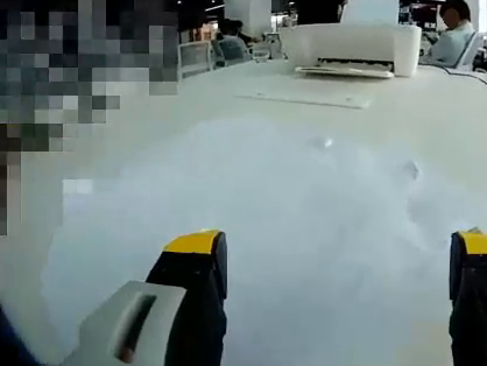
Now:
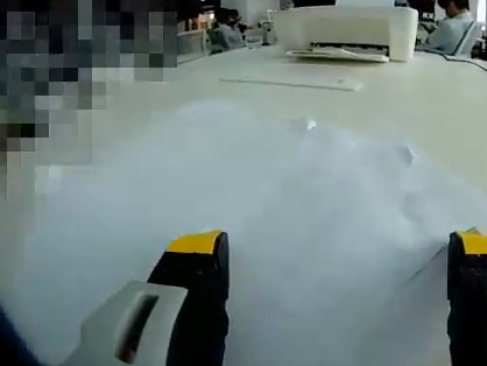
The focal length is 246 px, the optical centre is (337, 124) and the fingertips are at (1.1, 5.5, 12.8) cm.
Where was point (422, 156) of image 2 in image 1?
[426, 170]
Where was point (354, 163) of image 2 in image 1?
[361, 177]
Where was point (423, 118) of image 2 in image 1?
[425, 135]
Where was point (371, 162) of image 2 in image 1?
[377, 175]
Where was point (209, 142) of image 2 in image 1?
[222, 160]
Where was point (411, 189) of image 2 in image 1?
[415, 200]
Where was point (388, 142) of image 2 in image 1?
[394, 157]
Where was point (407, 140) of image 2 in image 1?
[412, 154]
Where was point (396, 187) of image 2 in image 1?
[400, 198]
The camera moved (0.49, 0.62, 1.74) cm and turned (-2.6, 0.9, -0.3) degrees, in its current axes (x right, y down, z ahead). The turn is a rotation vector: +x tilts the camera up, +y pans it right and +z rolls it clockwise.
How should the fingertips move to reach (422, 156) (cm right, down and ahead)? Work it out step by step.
Same point in image 1: (426, 170)
Lens distortion: small
Corrected for the turn = (426, 170) rotated by (2.6, -0.9, 0.3) degrees = (421, 159)
Shift in y = 159 − 156 = 3 px, too small to triangulate
Depth by eye ≈ 19.6 cm
Right of the camera ≈ 7.1 cm
Down from the camera ≈ 2.7 cm
Offset = (right, down, depth) − fingertips = (7.1, 2.7, 19.6) − (1.1, 5.5, 12.8) = (6.0, -2.8, 6.8) cm
Between the fingers? no
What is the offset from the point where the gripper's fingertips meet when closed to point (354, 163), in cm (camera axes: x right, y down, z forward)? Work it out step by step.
Same point in image 1: (361, 177)
Lens distortion: small
Corrected for the turn = (361, 177) rotated by (2.6, -0.9, 0.3) degrees = (357, 165)
Shift in x = 357 − 354 = 3 px, too small to triangulate
Depth by eye ≈ 18.8 cm
Right of the camera = (x − centre x) × depth / focal length = (354 − 337) × 18.8 / 246 = 1.3 cm
Down from the camera = (y − centre y) × depth / focal length = (163 − 124) × 18.8 / 246 = 3.0 cm
Offset = (right, down, depth) − fingertips = (1.3, 3.0, 18.8) − (1.1, 5.5, 12.8) = (0.2, -2.5, 6.0) cm
Between the fingers? no
